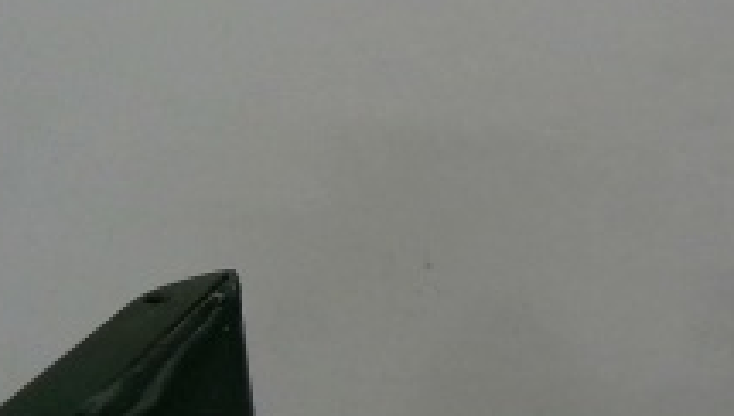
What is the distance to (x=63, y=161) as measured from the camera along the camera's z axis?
185mm

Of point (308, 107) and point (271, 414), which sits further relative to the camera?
point (308, 107)

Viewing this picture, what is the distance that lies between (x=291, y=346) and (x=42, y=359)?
0.05 meters

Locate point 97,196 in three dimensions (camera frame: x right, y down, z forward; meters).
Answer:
(-0.058, -0.002, 0.177)

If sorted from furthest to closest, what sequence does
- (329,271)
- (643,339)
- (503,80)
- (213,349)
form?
(503,80)
(329,271)
(643,339)
(213,349)

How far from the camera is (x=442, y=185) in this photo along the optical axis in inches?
6.37

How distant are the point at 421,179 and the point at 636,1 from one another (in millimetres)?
77

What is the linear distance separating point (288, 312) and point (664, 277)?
0.07 metres

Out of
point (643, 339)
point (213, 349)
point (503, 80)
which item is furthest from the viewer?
point (503, 80)

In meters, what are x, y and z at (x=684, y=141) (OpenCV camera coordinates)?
(0.070, -0.015, 0.157)

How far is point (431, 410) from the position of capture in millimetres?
133

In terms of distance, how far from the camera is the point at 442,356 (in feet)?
0.45

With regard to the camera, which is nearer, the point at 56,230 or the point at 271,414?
the point at 271,414

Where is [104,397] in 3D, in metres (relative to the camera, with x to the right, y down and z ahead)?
(-0.022, 0.017, 0.069)

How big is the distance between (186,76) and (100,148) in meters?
0.03

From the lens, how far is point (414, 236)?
0.15 m

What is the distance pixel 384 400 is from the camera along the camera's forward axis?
0.14 m

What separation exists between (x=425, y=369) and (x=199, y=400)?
0.06 meters

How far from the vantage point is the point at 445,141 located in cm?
16.9

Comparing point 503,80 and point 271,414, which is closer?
point 271,414

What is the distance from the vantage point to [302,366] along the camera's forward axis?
0.14 metres

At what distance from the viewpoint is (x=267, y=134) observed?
0.18 metres
